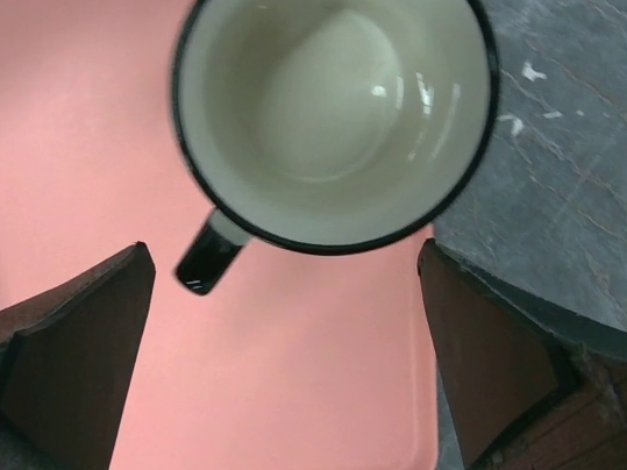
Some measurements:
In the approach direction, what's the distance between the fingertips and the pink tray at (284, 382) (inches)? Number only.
0.3
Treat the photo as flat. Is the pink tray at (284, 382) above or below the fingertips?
below
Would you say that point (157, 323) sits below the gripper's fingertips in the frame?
yes
